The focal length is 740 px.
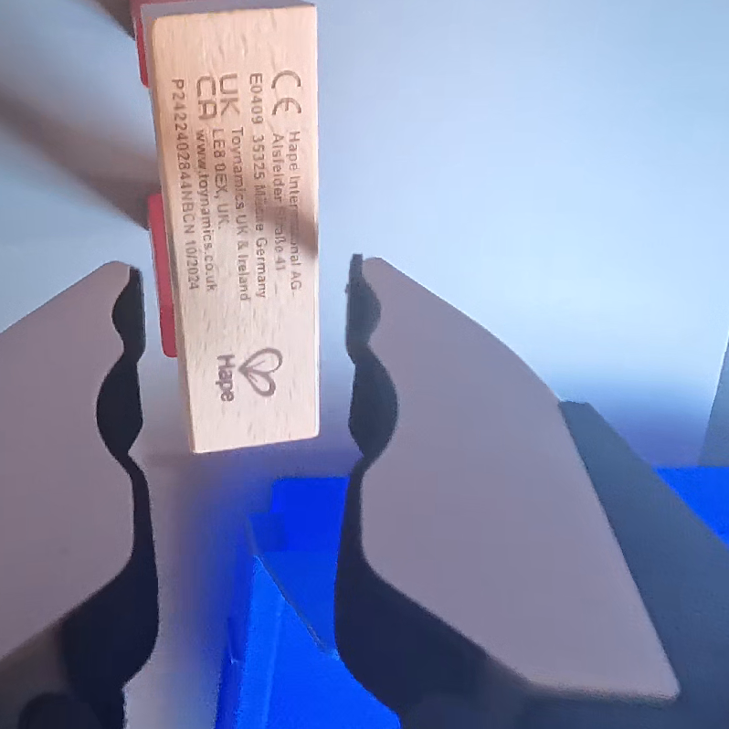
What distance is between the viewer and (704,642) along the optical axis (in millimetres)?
73

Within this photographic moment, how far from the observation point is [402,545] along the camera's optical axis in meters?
0.077

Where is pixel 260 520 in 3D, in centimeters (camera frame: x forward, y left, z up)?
(29.1, 4.3, -6.0)

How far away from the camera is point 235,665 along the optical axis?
31.3cm

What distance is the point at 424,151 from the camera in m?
0.269

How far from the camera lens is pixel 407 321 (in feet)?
0.365

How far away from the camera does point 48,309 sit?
105 mm

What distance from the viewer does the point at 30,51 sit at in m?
0.211

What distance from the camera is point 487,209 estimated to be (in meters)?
0.289

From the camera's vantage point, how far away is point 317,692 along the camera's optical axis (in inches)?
16.04
